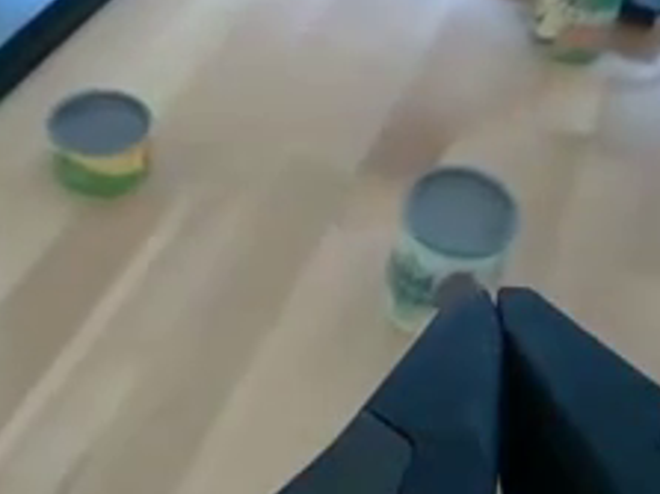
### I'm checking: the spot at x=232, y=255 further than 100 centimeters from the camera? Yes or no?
no

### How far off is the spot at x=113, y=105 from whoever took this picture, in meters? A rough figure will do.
0.63

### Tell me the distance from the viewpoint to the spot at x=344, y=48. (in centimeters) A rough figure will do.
74

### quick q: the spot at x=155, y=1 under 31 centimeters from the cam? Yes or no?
no

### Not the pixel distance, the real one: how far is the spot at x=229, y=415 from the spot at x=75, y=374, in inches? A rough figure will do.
3

